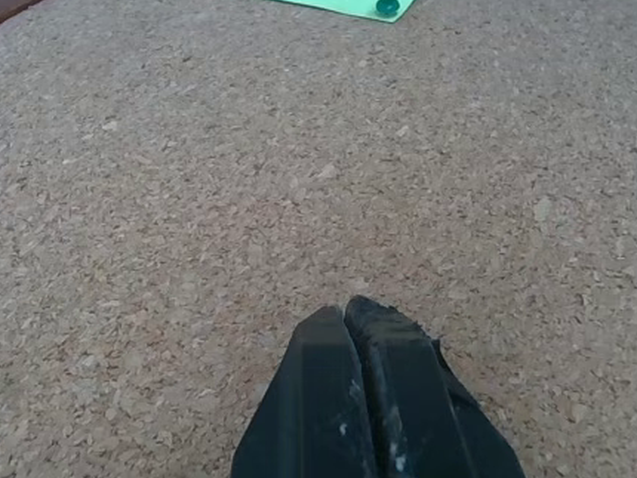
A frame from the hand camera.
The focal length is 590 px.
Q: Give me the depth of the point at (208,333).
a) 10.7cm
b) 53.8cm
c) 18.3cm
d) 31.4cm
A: a)
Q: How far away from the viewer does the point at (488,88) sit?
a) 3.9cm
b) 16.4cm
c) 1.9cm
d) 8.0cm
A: b)
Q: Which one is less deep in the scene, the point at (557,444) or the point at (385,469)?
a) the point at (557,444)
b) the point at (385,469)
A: b)
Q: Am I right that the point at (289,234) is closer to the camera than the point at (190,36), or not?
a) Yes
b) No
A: a)
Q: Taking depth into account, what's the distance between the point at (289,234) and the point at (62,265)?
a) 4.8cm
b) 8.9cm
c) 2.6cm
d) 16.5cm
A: a)
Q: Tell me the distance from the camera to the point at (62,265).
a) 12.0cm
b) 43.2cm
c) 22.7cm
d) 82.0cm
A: a)
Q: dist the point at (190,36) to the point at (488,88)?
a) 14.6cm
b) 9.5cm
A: b)
